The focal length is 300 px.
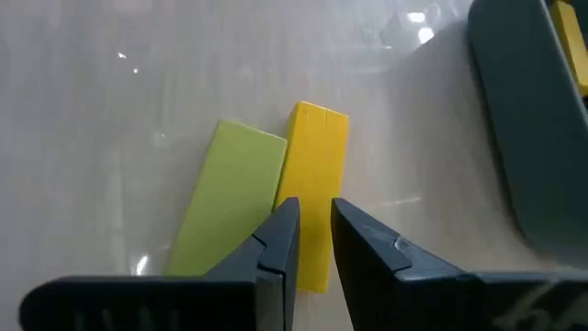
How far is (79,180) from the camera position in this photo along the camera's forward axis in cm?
11.2

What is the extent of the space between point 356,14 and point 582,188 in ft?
0.465

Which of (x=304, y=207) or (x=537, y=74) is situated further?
(x=537, y=74)

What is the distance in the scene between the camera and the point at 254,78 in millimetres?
148

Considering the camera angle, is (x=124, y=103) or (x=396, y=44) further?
(x=396, y=44)

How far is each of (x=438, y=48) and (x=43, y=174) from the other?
0.718 ft

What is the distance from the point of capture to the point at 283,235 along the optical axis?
0.246 feet

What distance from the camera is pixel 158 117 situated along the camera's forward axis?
12.8 cm

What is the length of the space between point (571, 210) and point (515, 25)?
97 mm

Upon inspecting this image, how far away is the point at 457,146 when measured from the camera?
0.558 ft

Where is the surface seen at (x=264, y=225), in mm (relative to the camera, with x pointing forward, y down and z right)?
(81, 17, -8)

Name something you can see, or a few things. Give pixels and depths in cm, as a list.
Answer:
- yellow bar (312, 197): 12.0 cm
- pale lime bar (234, 194): 11.0 cm

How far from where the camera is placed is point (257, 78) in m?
0.148

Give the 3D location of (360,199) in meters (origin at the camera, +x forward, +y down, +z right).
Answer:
(0.143, 0.017, 0.033)

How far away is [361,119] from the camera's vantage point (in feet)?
0.516

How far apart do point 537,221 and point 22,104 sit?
0.227 meters

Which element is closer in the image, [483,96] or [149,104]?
[149,104]

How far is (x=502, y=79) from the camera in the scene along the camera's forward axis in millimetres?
163
